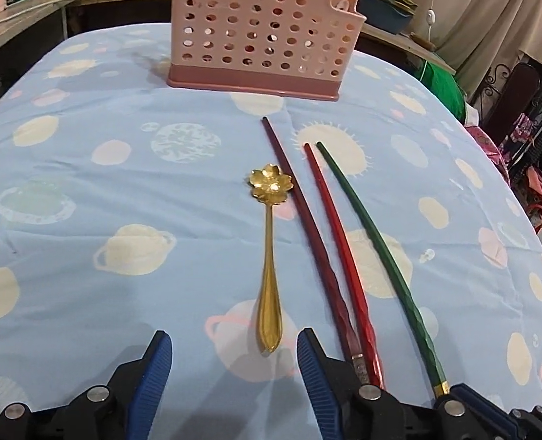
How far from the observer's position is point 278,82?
28.3 centimetres

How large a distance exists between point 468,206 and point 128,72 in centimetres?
38.0

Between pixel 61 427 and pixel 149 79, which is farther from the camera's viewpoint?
pixel 149 79

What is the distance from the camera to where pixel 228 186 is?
0.631 feet

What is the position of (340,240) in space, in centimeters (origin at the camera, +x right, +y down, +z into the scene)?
(4.3, 1.2, 18.2)

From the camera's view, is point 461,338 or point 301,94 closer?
point 461,338

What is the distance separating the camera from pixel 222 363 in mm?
123

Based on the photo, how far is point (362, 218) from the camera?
202 millimetres

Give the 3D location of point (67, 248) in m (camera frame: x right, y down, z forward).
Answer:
(-0.112, 0.013, 0.137)

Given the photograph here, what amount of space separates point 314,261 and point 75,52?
0.416m

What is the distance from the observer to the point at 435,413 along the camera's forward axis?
0.217 feet

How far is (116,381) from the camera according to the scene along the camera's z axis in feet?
0.238

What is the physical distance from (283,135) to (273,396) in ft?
0.637

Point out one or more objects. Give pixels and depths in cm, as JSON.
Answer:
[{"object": "gold flower spoon", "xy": [271, 253], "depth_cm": 16.7}]

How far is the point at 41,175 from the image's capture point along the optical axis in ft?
0.536

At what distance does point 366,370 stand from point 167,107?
0.802ft

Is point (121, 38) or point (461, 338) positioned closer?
point (461, 338)

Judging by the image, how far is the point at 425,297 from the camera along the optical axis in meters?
0.175
